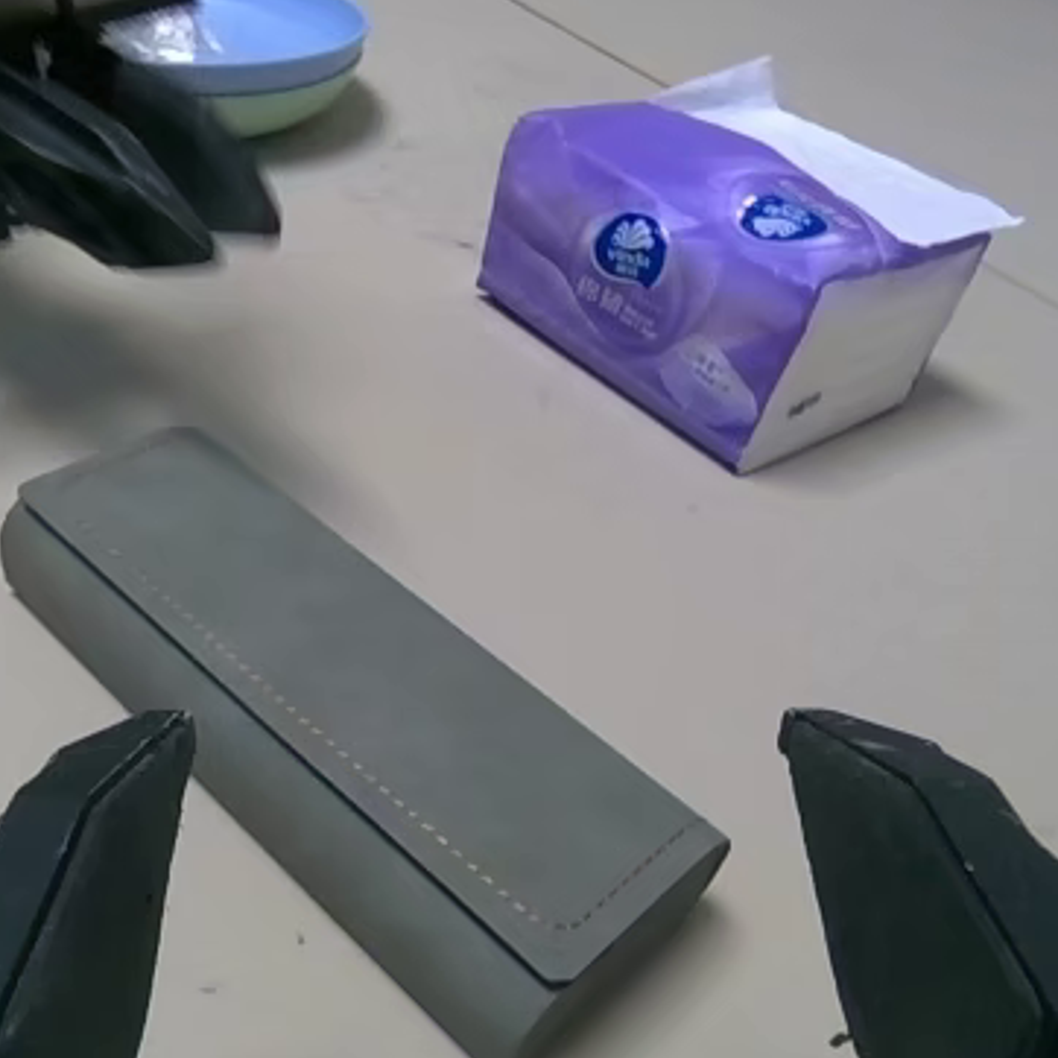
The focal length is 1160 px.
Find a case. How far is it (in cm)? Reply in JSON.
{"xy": [355, 732], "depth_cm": 20.3}
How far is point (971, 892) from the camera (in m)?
0.086
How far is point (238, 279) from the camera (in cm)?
37.7
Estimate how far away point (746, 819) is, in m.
0.237
